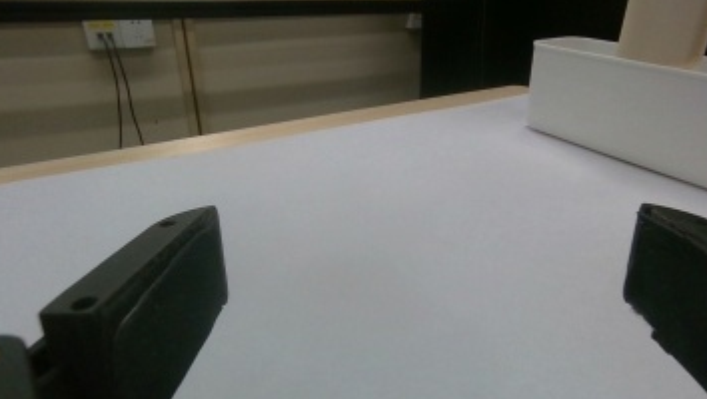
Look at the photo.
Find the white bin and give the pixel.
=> (678, 126)
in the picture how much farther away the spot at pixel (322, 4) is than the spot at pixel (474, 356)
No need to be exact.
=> Approx. 0.97 m
